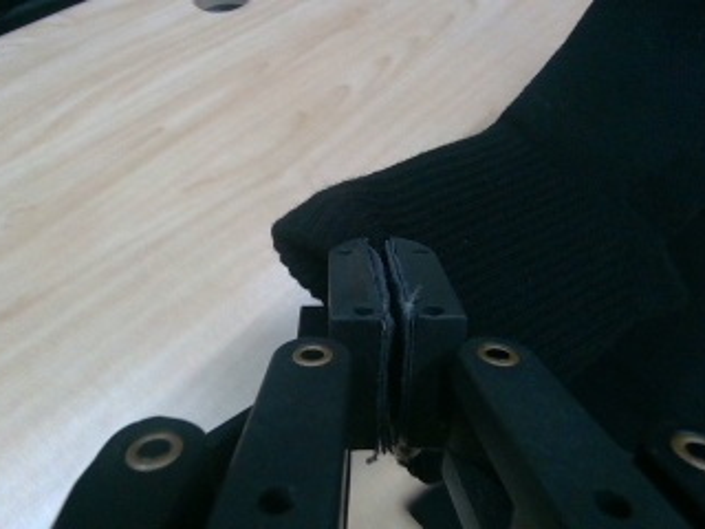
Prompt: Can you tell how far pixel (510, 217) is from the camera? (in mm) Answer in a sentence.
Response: The range from the camera to pixel (510, 217) is 144 mm.

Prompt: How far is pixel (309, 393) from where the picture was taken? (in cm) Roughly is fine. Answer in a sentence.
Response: In camera coordinates, pixel (309, 393) has a depth of 6 cm.

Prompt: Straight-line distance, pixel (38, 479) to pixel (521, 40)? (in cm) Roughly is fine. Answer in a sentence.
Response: Going straight from pixel (38, 479) to pixel (521, 40) covers 42 cm.

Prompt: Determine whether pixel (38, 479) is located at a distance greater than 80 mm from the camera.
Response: Yes

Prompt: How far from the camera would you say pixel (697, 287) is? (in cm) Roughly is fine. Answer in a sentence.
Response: Measured from the camera, pixel (697, 287) is 25 cm away.

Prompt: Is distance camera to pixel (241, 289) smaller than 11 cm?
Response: No

